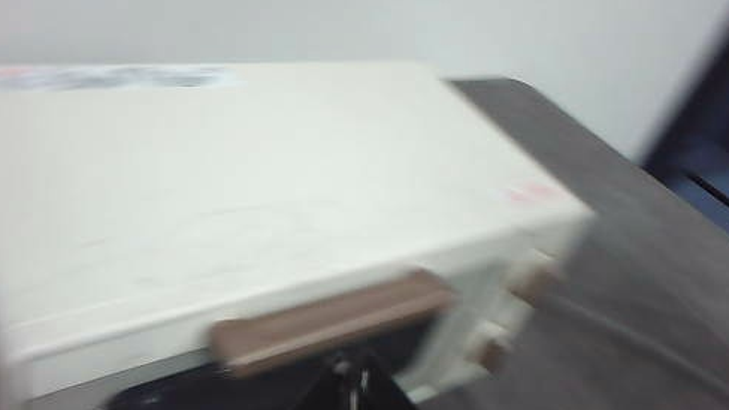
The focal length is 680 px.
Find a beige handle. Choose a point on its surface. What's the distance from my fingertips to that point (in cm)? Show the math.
Where the fingertips would meet: pixel (360, 376), depth ≈ 12.3 cm
Beige handle: pixel (251, 346), depth ≈ 30.2 cm
Forward = object depth − fingertip depth = 30.2 − 12.3 = 17.9 cm
Right of the fingertips ≈ -4.7 cm
Down from the fingertips ≈ 3.0 cm
Straight-line distance = √(forward² + right² + down²) = √(17.9² + (-4.7)² + 3.0²) = 18.7 cm
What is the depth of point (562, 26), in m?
1.175
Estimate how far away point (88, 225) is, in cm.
31.2
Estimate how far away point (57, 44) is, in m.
0.695
